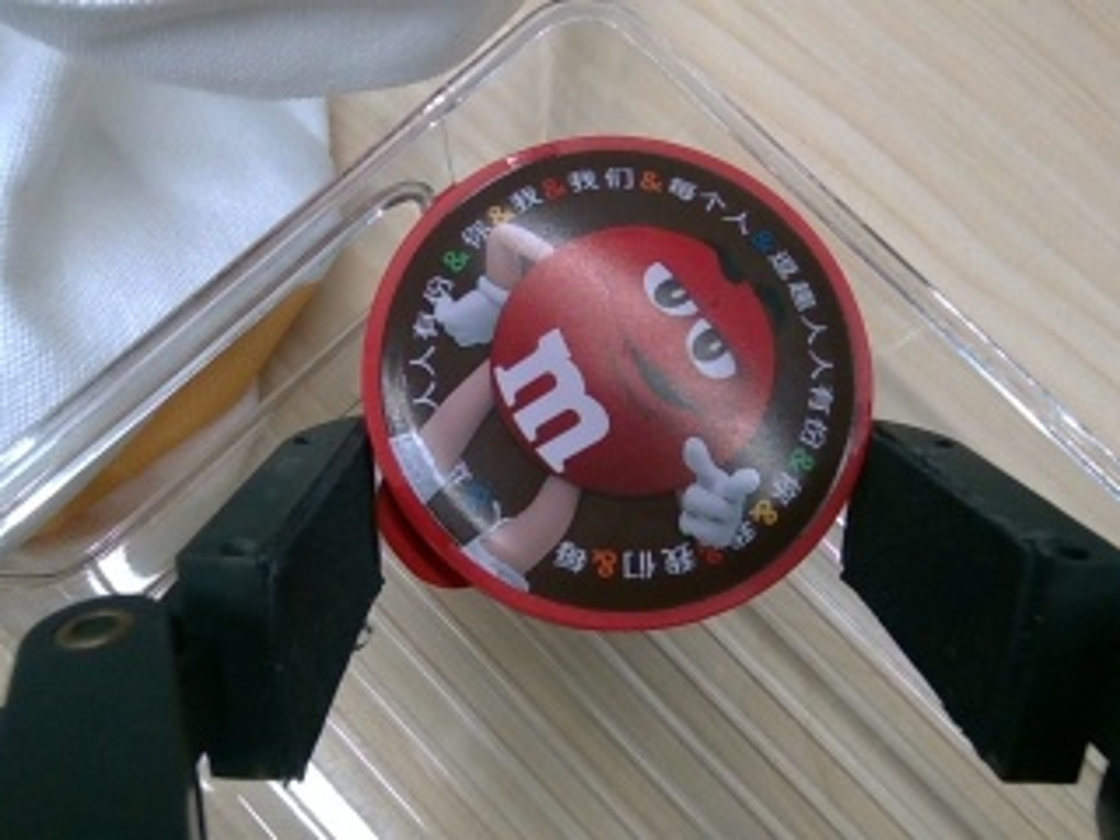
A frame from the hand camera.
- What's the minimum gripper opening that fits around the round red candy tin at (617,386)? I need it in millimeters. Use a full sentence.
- From the image, the width of the round red candy tin at (617,386) is estimated at 56 millimeters.
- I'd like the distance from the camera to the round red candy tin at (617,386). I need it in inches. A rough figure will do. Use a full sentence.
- From the viewpoint of this photo, the round red candy tin at (617,386) is 3 inches away.
